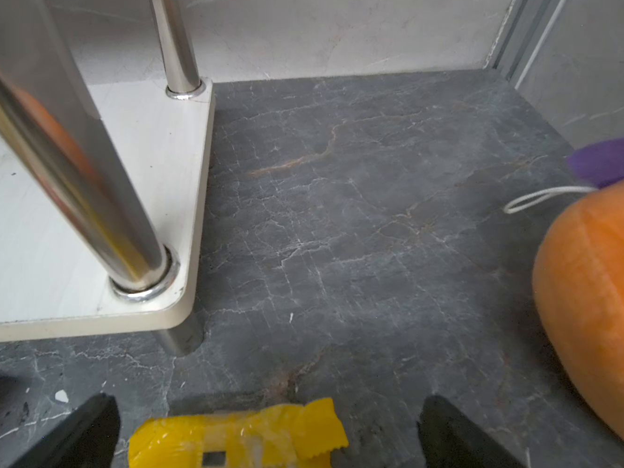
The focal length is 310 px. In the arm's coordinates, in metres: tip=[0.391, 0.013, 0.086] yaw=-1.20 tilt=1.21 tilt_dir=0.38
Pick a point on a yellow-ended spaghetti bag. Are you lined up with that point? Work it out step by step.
Yellow-ended spaghetti bag: pixel (240, 459)
Going straight down, the gripper lands at: (271, 447)
Gap right in the image: about -0.014 m
Gap up in the image: about -0.004 m
Image right, in the arm's axes = (cos(yaw), sin(yaw)) = (cos(-1.20), sin(-1.20)) = (0.362, -0.932)
Image up, in the arm's axes = (-sin(yaw), cos(yaw)) = (0.932, 0.362)
Move = gap right * image right + gap up * image up = -0.014 * (0.362, -0.932) + (-0.004) * (0.932, 0.362) = (-0.009, 0.012) m
Target = tip + move = (0.391, 0.013) + (-0.009, 0.012) = (0.382, 0.025) m
Distance to move = sqrt((-0.009)^2 + 0.012^2) = 0.015 m
Lined up (within 0.02 m)? 0.015 < 0.02, so yes
